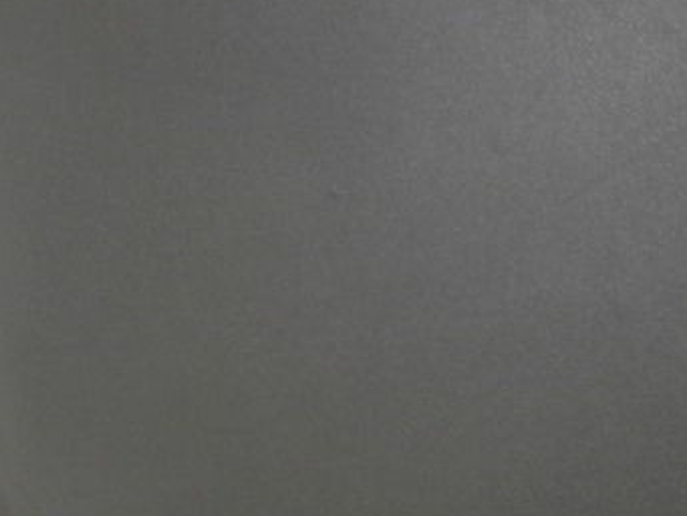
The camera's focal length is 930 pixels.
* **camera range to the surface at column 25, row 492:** 261 mm
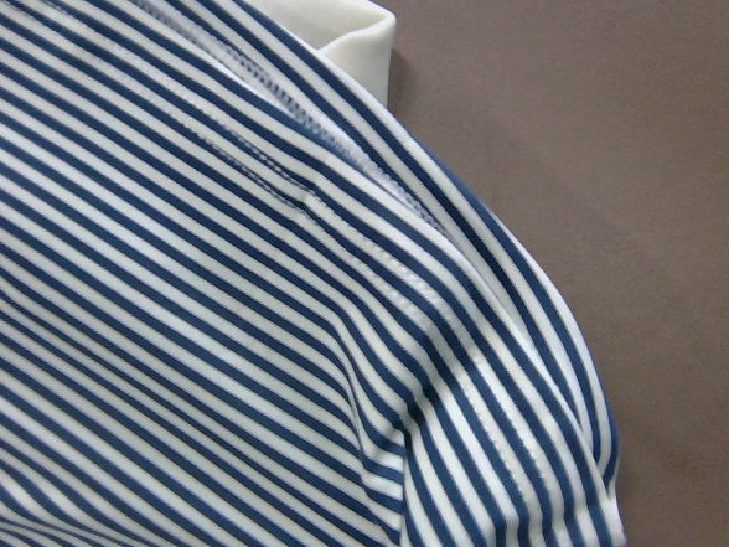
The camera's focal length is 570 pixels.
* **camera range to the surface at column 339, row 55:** 165 mm
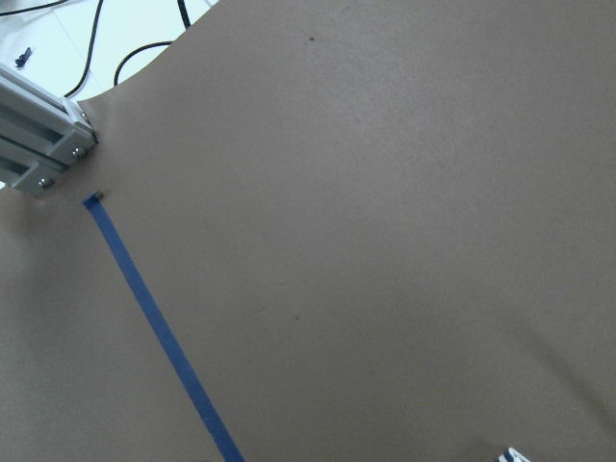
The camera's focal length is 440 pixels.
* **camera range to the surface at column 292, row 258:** 262 mm
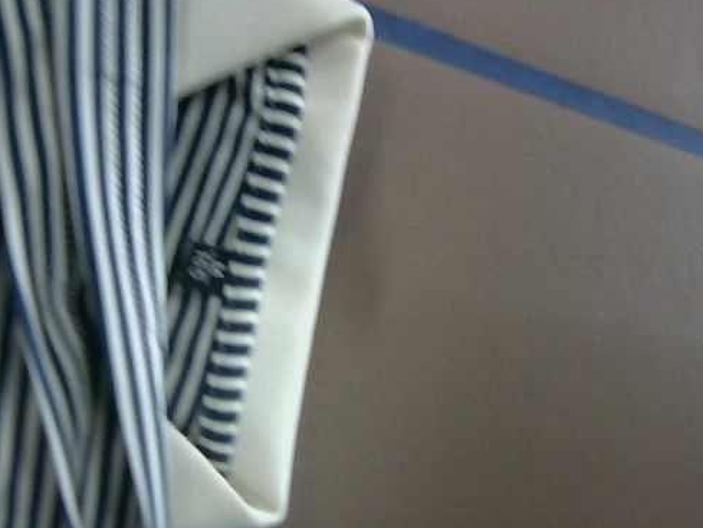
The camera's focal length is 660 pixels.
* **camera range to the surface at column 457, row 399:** 242 mm
